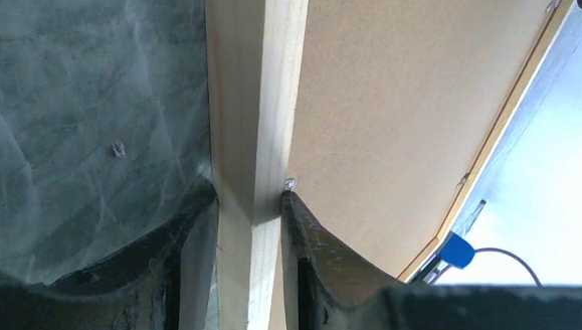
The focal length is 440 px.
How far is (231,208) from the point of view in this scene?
0.146 metres

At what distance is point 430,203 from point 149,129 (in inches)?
13.04

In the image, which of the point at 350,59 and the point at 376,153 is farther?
the point at 376,153

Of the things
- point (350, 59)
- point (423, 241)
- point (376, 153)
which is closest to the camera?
point (350, 59)

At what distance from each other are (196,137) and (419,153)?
0.185 m

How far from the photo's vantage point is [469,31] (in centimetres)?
21.9

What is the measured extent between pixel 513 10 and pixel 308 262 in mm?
237

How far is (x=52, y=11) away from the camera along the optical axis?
76 mm

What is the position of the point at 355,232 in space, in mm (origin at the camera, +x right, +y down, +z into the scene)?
(39, 41, 271)

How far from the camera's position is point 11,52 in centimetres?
7.5

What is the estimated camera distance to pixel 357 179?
8.70 inches

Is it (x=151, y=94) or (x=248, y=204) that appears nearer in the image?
(x=151, y=94)

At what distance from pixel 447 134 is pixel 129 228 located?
0.239 meters

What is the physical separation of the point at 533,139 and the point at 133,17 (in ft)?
2.806

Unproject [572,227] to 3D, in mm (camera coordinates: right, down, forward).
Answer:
(508, 113, 817)

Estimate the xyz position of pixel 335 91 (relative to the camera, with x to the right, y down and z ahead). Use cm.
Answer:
(1.5, -2.6, 15.2)

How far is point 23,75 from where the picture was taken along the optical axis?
79 millimetres

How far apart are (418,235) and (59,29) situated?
422mm

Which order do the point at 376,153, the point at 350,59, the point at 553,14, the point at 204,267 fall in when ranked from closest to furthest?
the point at 204,267 < the point at 350,59 < the point at 376,153 < the point at 553,14

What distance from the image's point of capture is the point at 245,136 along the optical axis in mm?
119

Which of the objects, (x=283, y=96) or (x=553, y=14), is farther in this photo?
(x=553, y=14)

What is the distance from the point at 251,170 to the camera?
0.412 feet

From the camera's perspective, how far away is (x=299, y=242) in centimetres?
9.8
